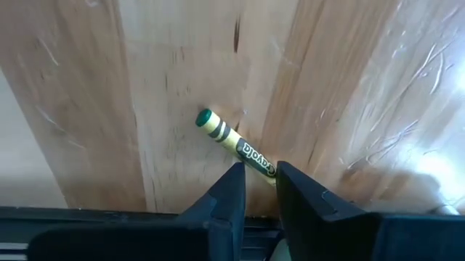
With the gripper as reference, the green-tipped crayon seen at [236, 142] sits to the left.
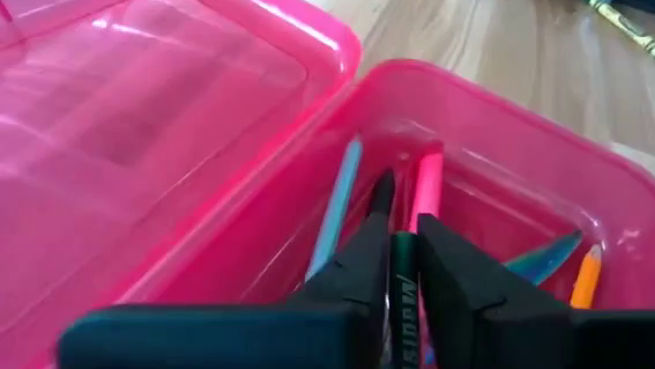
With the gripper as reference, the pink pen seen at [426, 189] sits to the right.
